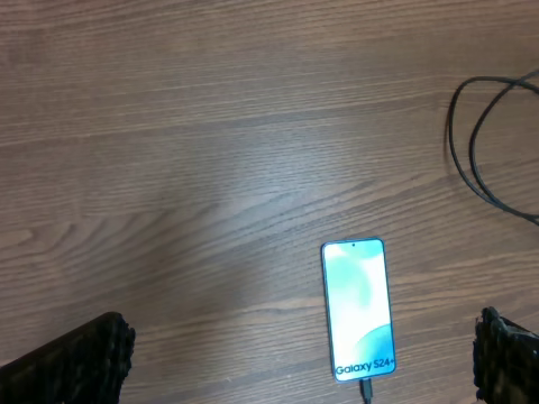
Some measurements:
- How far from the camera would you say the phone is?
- roughly 42.4 cm
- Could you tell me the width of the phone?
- roughly 7.3 cm
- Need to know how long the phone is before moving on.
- roughly 15.6 cm
